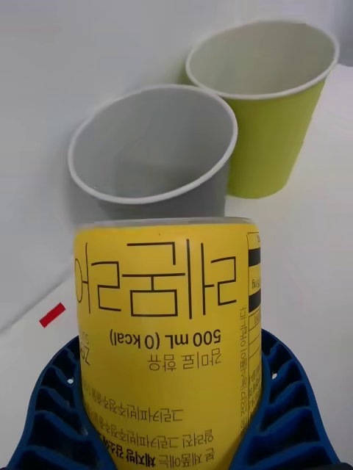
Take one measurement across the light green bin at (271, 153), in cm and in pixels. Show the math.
Real span ≈ 18.5 cm
Opposite edges: (187, 75), (308, 126)
Apparent span = √((308 − 187)² + (126 − 75)²) = 131 px
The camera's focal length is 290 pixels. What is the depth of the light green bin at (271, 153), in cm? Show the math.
Depth = focal length × real span / apparent span = 290 × 18.5 / 131 = 41.0 cm
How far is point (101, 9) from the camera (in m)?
0.331
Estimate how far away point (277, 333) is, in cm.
41.2
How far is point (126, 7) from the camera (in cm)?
34.9
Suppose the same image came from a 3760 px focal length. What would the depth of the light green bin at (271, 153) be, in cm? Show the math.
Depth = focal length × real span / apparent span = 3760 × 18.5 / 131 = 531.0 cm
